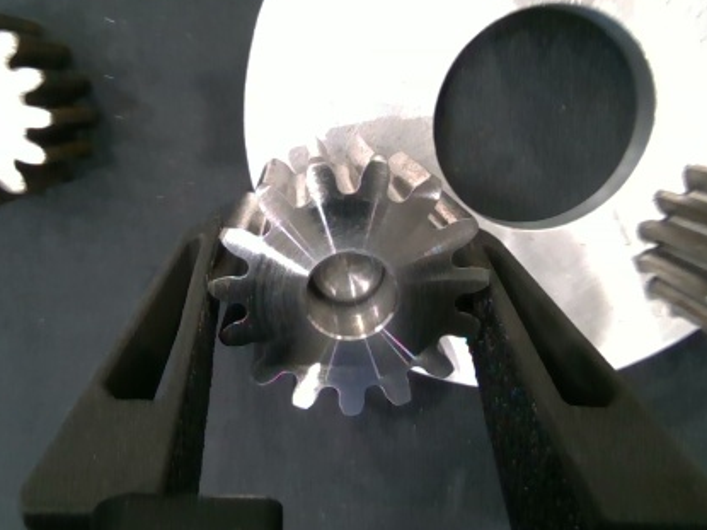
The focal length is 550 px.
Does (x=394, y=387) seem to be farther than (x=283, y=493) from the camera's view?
No

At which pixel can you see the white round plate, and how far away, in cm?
(341, 86), 12.7 cm

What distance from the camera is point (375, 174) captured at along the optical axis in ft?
0.315

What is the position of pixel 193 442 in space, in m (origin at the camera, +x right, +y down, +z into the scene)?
(-0.024, 0.027, 0.082)

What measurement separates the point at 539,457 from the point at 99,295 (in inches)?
4.49

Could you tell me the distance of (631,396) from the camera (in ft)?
0.277

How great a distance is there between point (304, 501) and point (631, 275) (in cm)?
11.2

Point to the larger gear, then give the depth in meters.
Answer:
[341,343], 0.099 meters

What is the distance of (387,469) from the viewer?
0.168 metres

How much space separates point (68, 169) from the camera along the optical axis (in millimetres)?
129

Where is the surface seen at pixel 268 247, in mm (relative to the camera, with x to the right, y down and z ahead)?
(-15, -3, 95)

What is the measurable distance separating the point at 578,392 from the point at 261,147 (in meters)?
0.084

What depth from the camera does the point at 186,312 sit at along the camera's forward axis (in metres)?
0.090

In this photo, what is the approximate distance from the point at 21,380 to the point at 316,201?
112mm

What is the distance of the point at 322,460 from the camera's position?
0.541 ft

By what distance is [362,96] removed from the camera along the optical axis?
0.128m

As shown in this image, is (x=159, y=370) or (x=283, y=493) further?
(x=283, y=493)

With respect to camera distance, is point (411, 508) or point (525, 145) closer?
point (525, 145)

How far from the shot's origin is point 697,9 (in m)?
0.130
